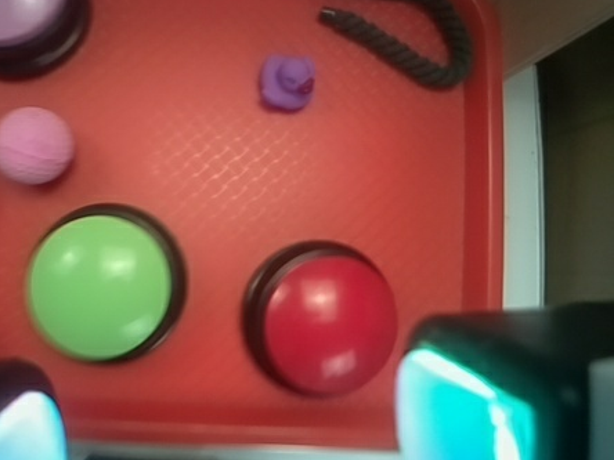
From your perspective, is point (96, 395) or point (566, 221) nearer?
point (96, 395)

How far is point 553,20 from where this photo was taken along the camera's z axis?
254 mm

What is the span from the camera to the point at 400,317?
0.929 feet

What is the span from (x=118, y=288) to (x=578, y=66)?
1.038 feet

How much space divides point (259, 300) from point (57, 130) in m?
0.14

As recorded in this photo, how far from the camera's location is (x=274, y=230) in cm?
26.9

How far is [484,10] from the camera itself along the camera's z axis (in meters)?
0.30

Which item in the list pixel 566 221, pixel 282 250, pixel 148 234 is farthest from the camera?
pixel 566 221

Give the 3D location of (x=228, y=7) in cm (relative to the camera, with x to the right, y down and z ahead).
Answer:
(-4.7, -13.8, 27.5)

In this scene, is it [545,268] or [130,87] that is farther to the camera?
[545,268]

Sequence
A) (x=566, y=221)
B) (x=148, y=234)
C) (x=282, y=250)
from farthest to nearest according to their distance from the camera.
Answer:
1. (x=566, y=221)
2. (x=282, y=250)
3. (x=148, y=234)

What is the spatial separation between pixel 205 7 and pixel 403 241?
18.8 cm

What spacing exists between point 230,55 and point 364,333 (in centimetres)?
17.9

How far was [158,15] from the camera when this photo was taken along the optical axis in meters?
0.26

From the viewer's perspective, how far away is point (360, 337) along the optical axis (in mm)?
239

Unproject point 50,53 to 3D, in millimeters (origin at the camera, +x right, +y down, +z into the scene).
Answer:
(-145, -102, 238)

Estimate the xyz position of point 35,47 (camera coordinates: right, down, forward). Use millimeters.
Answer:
(-151, -103, 232)

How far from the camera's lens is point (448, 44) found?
0.994ft

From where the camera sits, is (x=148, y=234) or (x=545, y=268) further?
(x=545, y=268)

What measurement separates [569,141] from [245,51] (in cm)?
22.0

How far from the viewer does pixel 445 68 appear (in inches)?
11.50

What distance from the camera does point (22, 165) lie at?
0.21 metres

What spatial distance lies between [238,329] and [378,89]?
171 mm
